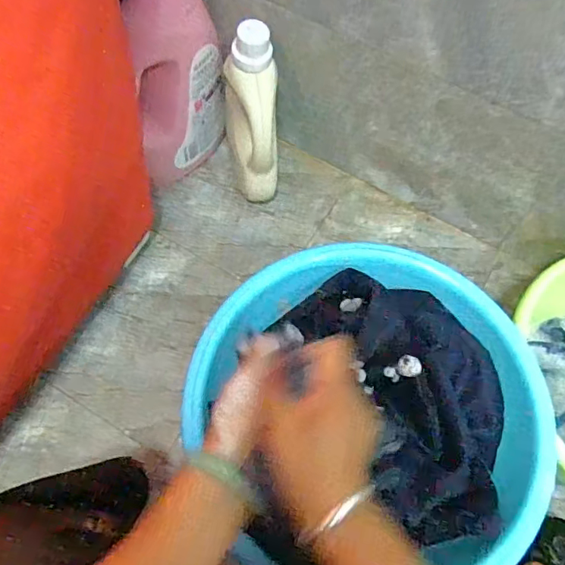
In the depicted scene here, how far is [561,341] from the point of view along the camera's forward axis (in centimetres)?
81.0

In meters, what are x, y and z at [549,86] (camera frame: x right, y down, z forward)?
(0.328, -0.240, 0.626)

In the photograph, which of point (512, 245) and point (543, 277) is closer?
point (543, 277)

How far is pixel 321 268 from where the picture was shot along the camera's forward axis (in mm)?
569

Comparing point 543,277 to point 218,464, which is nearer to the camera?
point 218,464

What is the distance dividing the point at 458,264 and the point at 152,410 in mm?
579

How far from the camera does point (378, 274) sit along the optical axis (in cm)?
57.4

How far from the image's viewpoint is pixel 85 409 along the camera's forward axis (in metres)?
0.756

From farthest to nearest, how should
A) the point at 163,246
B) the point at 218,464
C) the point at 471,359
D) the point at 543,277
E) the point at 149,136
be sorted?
the point at 163,246 → the point at 149,136 → the point at 543,277 → the point at 471,359 → the point at 218,464

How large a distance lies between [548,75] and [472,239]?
1.150 ft

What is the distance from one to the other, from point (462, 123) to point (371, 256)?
12.15 inches

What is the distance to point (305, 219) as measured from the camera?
0.932m

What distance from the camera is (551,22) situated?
569mm

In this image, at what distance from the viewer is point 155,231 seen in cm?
88.2

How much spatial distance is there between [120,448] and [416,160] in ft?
2.114

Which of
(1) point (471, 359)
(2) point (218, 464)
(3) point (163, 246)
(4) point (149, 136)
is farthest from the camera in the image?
(3) point (163, 246)

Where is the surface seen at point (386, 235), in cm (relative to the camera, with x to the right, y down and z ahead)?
(18.8, -8.5, 92.3)

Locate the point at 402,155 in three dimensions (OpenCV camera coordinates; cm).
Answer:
(19.9, -21.1, 84.6)

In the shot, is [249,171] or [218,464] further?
[249,171]

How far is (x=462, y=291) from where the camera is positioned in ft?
1.862

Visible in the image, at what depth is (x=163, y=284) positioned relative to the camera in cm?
85.6

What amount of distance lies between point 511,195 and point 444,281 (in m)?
0.313

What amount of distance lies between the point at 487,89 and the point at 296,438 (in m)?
0.572
